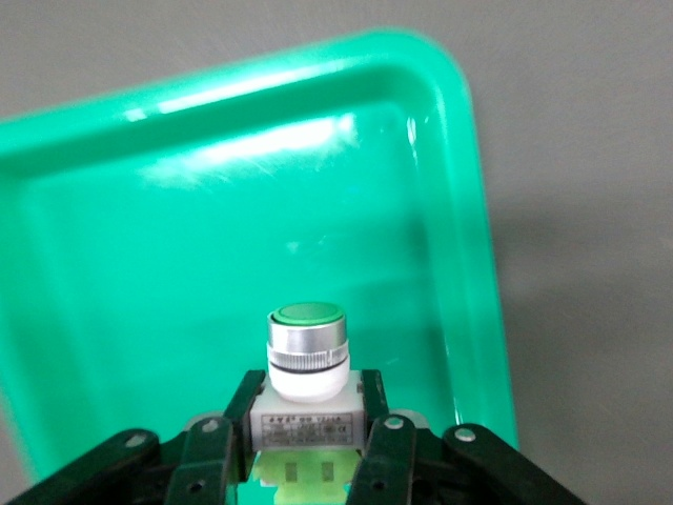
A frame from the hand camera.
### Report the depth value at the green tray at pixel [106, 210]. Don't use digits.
twenty-two centimetres

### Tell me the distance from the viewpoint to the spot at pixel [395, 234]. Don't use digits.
twenty-one centimetres

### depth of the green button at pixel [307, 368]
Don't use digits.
thirteen centimetres

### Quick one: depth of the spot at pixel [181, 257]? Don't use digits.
twenty-two centimetres

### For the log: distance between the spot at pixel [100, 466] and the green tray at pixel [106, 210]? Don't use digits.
sixteen centimetres

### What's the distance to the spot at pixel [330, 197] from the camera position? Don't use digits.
twenty-one centimetres

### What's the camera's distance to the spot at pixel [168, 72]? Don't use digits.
twenty centimetres

